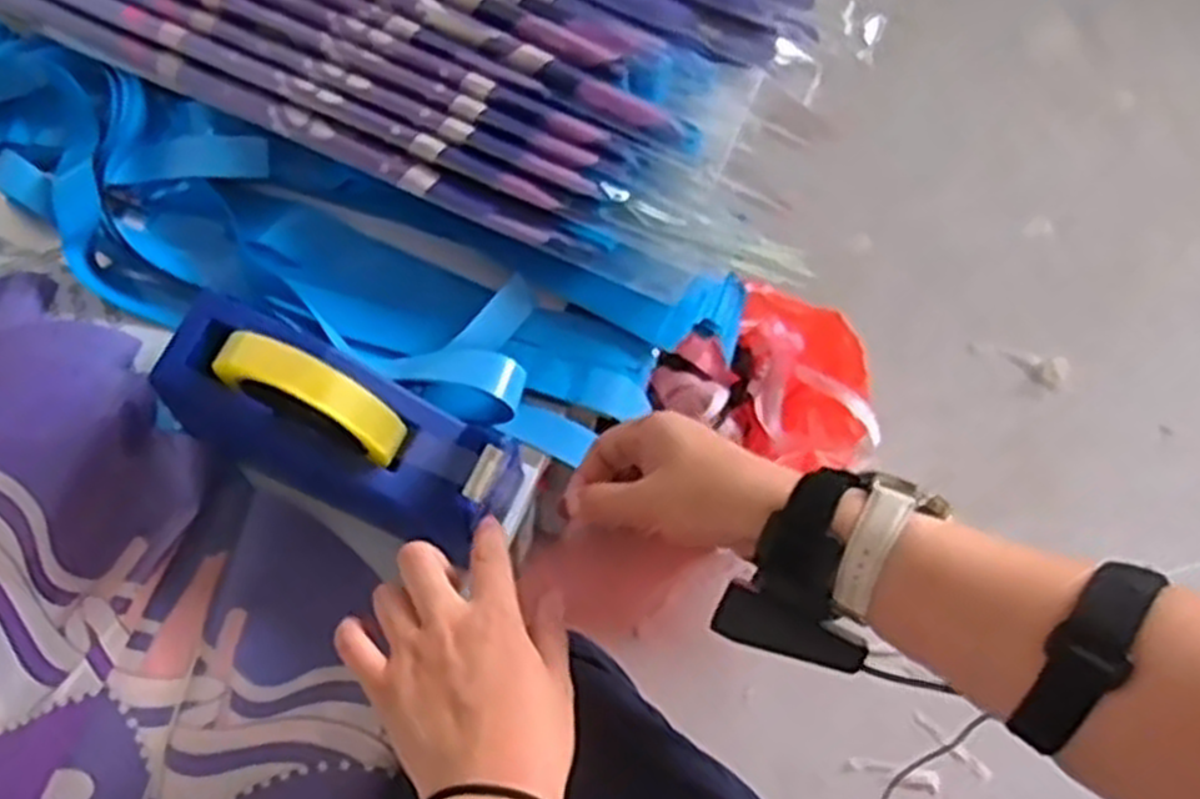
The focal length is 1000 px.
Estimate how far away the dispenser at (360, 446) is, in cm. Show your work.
Edges: (169, 341), (505, 523)
Physical size ~ 21.4 cm
Size in the image = sqrt((505 - 169)**2 + (523 - 341)**2) = 382 px
Depth = focal length * physical size / size in the image = 1000 * 21.4 / 382 = 56.0 cm
